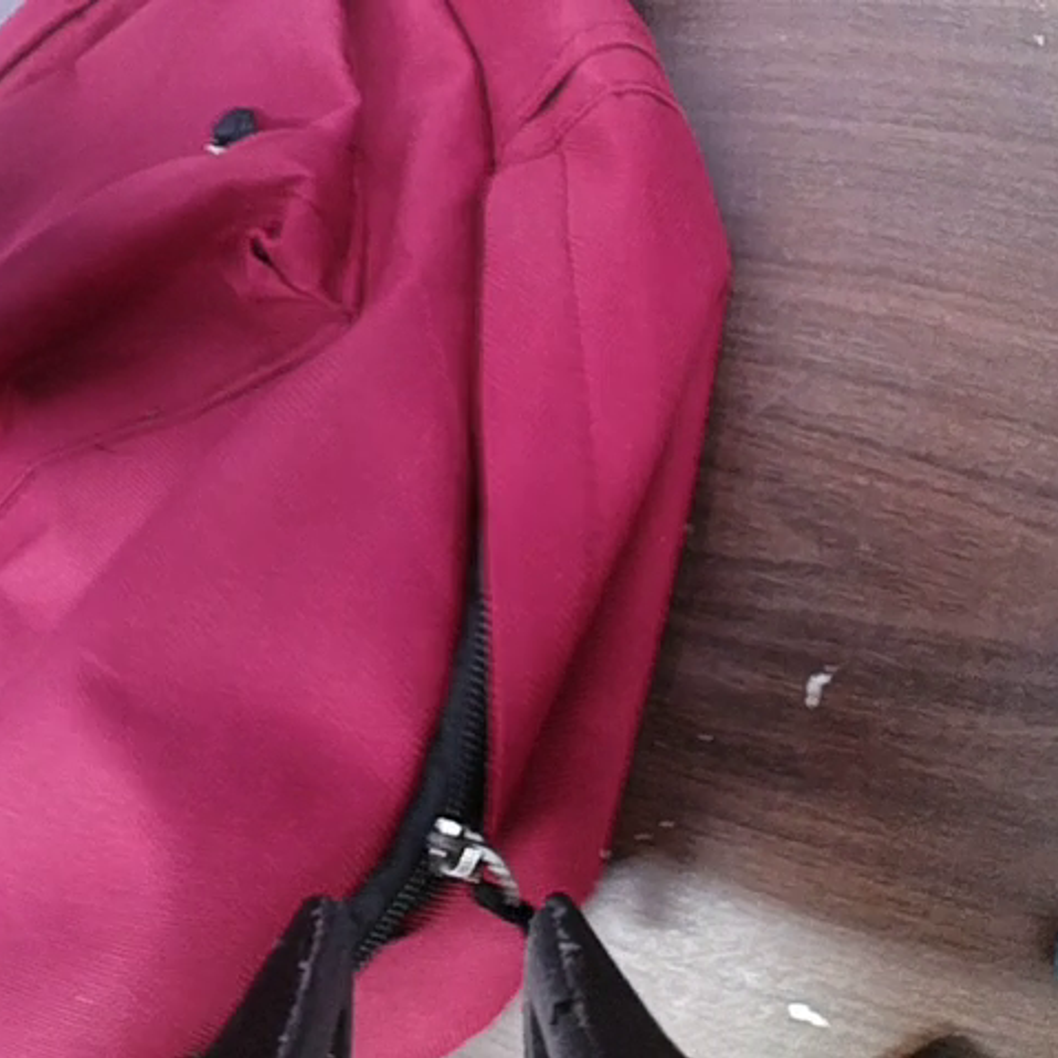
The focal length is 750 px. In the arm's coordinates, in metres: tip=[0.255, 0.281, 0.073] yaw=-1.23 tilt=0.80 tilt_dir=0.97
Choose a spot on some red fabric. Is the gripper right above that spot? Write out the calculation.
Red fabric: pixel (199, 403)
Spot straight below the gripper: (496, 894)
Offset right in the image ≈ -0.074 m
Offset up in the image ≈ 0.097 m
Image right, in the arm's axes = (cos(yaw), sin(yaw)) = (cos(-1.23), sin(-1.23)) = (0.334, -0.942)
Image up, in the arm's axes = (-sin(yaw), cos(yaw)) = (0.942, 0.334)
Move = offset right × image right + offset up × image up = -0.074 × (0.334, -0.942) + 0.097 × (0.942, 0.334) = (0.067, 0.102) m
Goal = tip + move = (0.255, 0.281) + (0.067, 0.102) = (0.322, 0.383) m
Length of the move = √(0.067² + 0.102²) = 0.122 m
Lined up (within 0.02 m)? 0.122 ≥ 0.02, so no
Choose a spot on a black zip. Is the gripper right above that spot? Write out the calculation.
Black zip: pixel (400, 889)
Spot straight below the gripper: (496, 894)
Offset right in the image ≈ -0.011 m
Offset up in the image ≈ 0.003 m
Image right, in the arm's axes = (cos(yaw), sin(yaw)) = (cos(-1.23), sin(-1.23)) = (0.334, -0.942)
Image up, in the arm's axes = (-sin(yaw), cos(yaw)) = (0.942, 0.334)
Move = offset right × image right + offset up × image up = -0.011 × (0.334, -0.942) + 0.003 × (0.942, 0.334) = (-0.001, 0.011) m
Goal = tip + move = (0.255, 0.281) + (-0.001, 0.011) = (0.254, 0.292) m
Length of the move = √((-0.001)² + 0.011²) = 0.011 m
Lined up (within 0.02 m)? 0.011 < 0.02, so yes
